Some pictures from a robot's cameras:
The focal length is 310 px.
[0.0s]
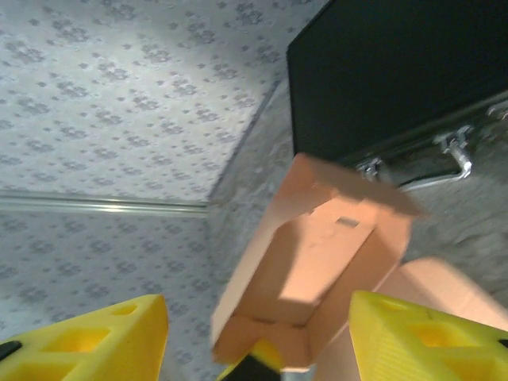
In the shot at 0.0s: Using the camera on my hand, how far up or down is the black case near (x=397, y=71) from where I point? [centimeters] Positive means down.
-5.1
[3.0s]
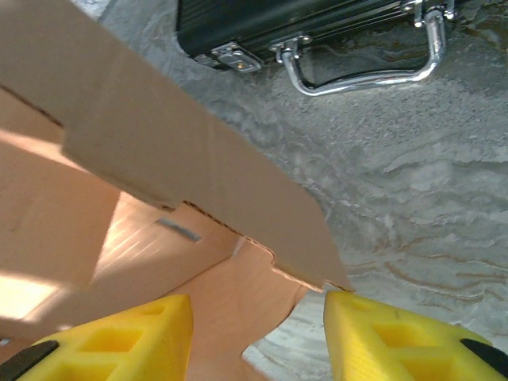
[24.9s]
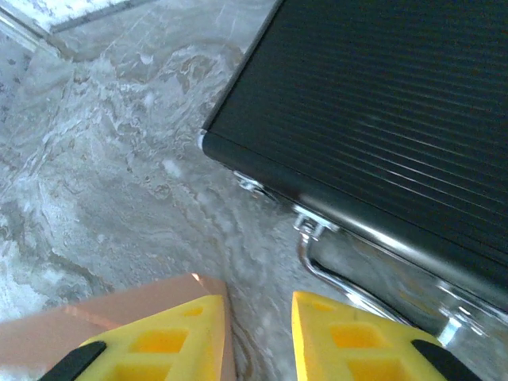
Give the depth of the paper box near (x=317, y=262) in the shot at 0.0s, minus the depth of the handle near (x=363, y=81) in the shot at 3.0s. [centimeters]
7.0
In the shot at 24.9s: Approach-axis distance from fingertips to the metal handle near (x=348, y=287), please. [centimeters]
8.5
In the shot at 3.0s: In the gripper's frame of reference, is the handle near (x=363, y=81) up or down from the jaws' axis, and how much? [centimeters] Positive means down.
-5.0
